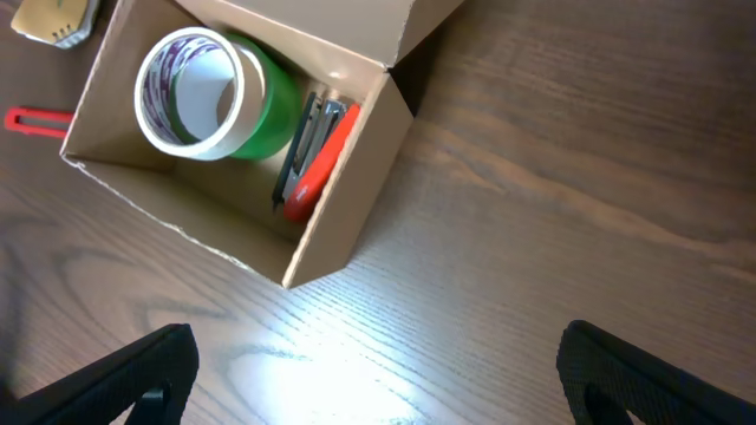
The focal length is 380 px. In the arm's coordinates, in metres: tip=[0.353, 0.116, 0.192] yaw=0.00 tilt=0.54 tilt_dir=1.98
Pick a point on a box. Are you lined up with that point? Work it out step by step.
Box: at (337, 40)
Spot straight below the gripper: (438, 273)
Error right in the image: about -0.045 m
Error up in the image: about 0.135 m
Image right, in the arm's axes = (cos(yaw), sin(yaw)) = (cos(0.00), sin(0.00)) = (1.000, 0.000)
Image up, in the arm's axes = (-sin(yaw), cos(yaw)) = (0.000, 1.000)
Move = error right * image right + error up * image up = -0.045 * (1.000, 0.000) + 0.135 * (0.000, 1.000) = (-0.045, 0.135) m
New position = tip + move = (0.353, 0.116) + (-0.045, 0.135) = (0.308, 0.251) m
Length of the move = sqrt((-0.045)^2 + 0.135^2) = 0.142 m
Lined up (within 0.02 m)? 0.142 >= 0.02, so no
